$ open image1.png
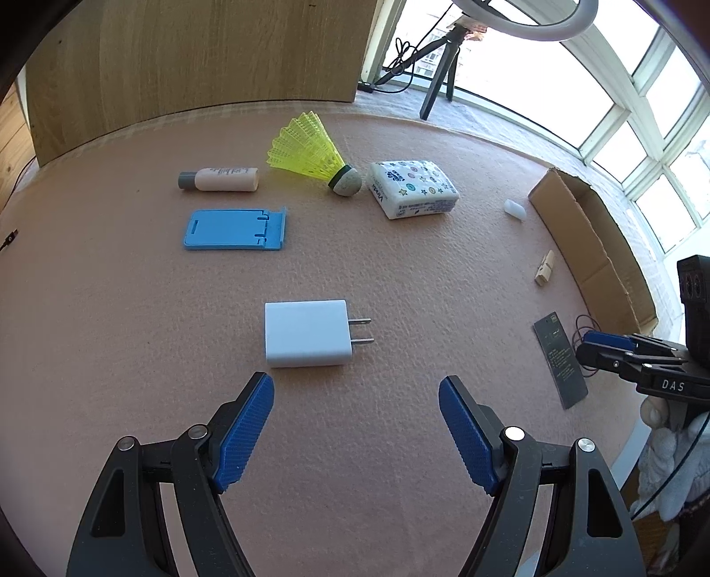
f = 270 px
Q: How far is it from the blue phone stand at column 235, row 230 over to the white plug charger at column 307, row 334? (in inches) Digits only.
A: 4.0
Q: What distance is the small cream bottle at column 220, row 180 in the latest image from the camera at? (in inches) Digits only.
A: 7.3
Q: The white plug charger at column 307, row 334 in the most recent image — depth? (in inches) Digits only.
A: 5.7
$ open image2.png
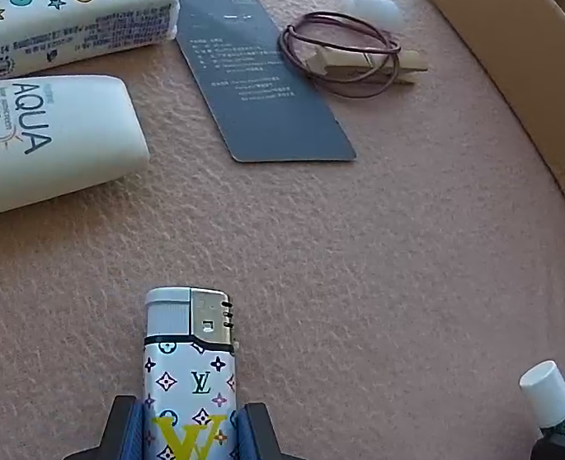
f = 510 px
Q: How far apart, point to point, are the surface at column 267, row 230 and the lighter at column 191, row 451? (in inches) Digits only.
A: 3.0
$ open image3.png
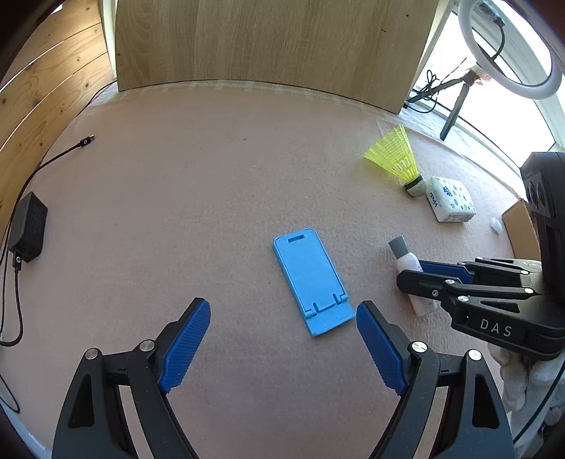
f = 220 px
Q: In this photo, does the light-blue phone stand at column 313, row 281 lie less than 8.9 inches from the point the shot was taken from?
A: Yes
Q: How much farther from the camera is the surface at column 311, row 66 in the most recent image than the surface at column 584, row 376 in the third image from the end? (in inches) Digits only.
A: 2.3
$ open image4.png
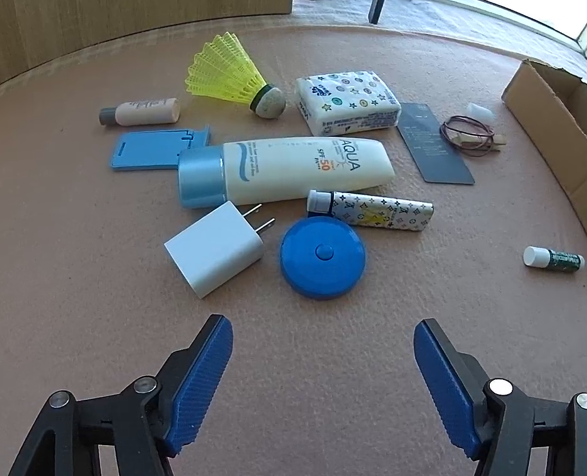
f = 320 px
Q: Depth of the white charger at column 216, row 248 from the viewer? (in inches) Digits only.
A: 6.7
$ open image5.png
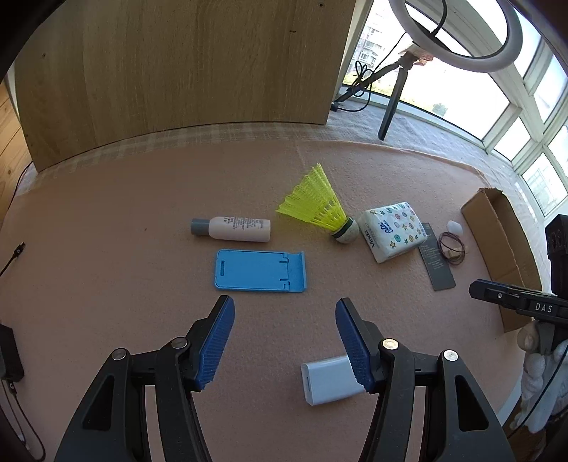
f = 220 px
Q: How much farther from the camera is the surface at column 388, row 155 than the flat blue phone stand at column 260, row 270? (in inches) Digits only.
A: 5.3
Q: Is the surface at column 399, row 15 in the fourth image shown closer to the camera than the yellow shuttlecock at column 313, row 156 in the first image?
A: No
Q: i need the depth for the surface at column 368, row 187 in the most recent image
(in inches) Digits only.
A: 10.6
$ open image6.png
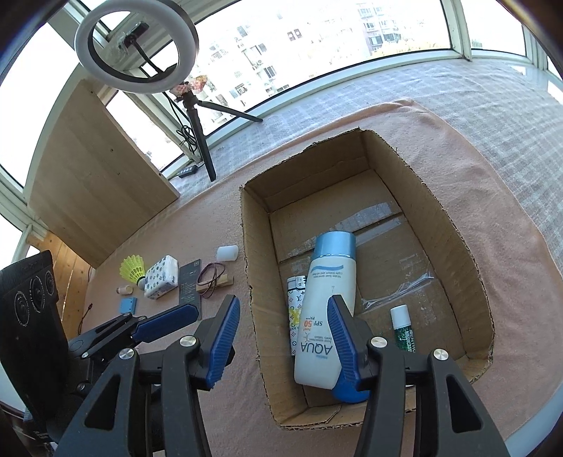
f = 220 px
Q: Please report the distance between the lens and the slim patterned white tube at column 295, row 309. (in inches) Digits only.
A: 8.0
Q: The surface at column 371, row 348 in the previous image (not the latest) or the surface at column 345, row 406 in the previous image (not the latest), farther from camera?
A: surface at column 345, row 406 in the previous image (not the latest)
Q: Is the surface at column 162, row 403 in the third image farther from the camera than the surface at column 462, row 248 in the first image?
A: No
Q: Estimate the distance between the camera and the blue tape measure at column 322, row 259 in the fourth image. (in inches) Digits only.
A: 7.2
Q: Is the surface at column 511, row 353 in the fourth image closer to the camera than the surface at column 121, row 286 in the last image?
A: Yes
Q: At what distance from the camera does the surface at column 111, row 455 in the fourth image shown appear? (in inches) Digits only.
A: 5.2
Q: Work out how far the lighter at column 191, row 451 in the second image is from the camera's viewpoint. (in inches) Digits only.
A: 4.2
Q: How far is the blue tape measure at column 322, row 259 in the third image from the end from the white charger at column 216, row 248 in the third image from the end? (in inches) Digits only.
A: 2.3
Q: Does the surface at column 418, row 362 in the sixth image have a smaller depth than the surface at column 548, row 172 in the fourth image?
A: Yes
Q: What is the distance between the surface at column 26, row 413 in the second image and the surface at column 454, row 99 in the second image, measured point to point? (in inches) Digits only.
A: 9.0
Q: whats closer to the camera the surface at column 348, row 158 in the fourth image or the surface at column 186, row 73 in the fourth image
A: surface at column 348, row 158 in the fourth image
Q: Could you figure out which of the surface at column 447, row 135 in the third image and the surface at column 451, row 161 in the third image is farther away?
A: surface at column 447, row 135 in the third image
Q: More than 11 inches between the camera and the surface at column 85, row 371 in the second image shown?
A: No
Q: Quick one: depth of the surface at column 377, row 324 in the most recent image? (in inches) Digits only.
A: 6.8
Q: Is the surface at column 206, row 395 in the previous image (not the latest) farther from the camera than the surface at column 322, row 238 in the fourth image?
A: No
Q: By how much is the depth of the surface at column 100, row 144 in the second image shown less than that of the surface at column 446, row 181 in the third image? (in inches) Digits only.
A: 3.0
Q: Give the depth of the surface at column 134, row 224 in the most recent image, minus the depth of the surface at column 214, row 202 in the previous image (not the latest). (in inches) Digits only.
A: 11.2
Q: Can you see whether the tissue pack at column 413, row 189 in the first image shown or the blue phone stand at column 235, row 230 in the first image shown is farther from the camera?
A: tissue pack
